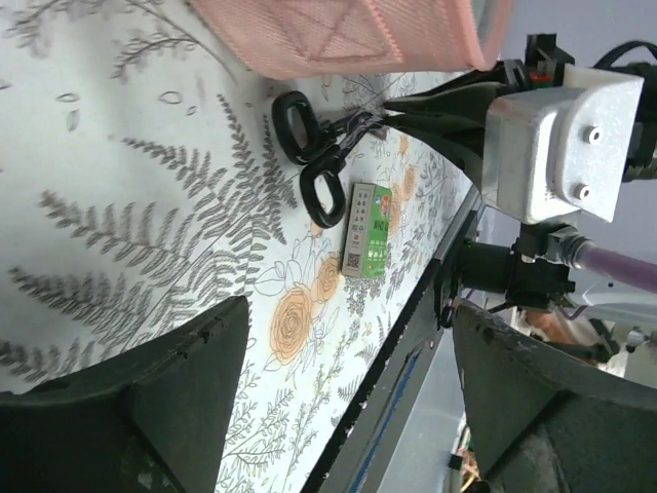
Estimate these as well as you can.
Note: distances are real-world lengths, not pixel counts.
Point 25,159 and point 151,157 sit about 37mm from each other.
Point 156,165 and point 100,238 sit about 29mm from each other.
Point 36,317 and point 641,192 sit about 856mm from each other.
